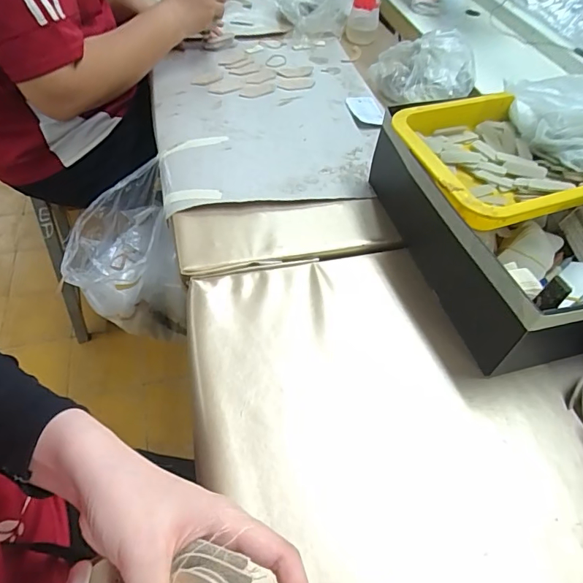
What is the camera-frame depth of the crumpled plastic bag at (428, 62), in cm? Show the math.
Edge pixels: (368, 75), (475, 61)
Physical size across the line of sight ≈ 18.9 cm
Size in pixels = √((475 - 368)² + (75 - 61)²) = 108 px
Focal length ≈ 440 px
Distance = focal length × physical size / size in pixels = 440 × 18.9 / 108 = 77.0 cm
